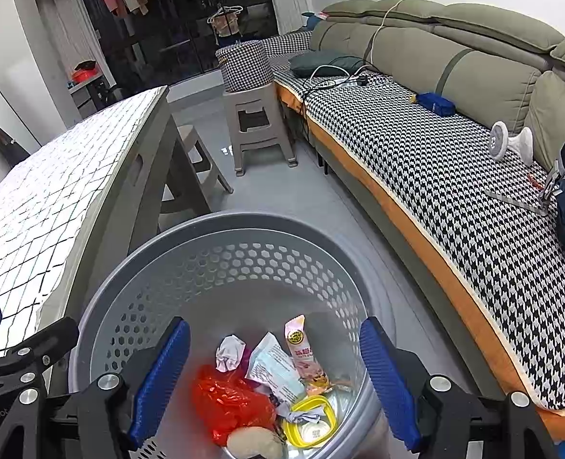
Q: Is the camera closer to the grey perforated plastic basket at (158, 273) than to the surface at (120, 242)? Write 1 for yes and 0 for no.
A: 1
Q: What distance is the crumpled red plastic bag at (231, 403) from the camera at in centimetres?
A: 29
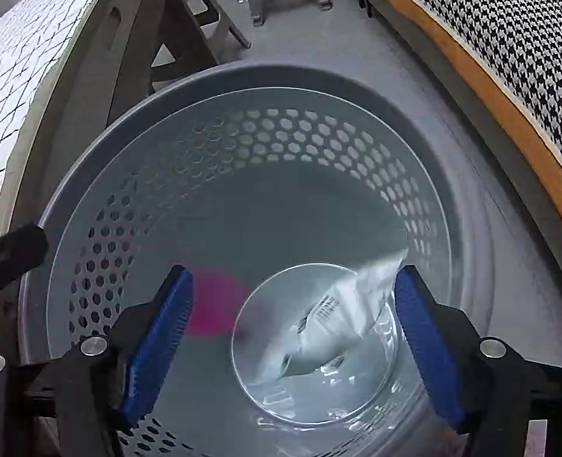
Q: Is the camera closer to the surface at (280, 100) than to the surface at (24, 384)? Write 1 for yes and 0 for no.
A: 0
Q: What distance is the surface at (45, 20) from the camera at in centimetres?
A: 42
